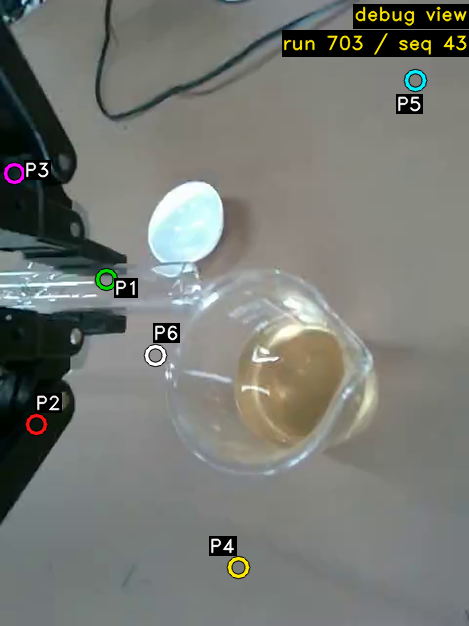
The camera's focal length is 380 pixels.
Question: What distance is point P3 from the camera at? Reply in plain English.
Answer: The camera is separated from point P3 by 7.7 cm.

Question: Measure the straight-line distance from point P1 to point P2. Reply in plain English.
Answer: The segment joining point P1 and point P2 has a length of 7.1 cm.

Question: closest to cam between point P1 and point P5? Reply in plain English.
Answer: In the comparison between point P1 and point P5, the closer to the camera is point P1.

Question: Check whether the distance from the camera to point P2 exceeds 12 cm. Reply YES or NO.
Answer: NO

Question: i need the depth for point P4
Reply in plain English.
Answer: Looking through the camera, point P4 is about 22.6 cm away.

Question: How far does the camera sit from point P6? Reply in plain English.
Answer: The picture puts point P6 at a depth of 29.7 cm.

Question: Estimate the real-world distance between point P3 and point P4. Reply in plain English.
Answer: Straight-line distance, point P3 to point P4: 23.9 cm.

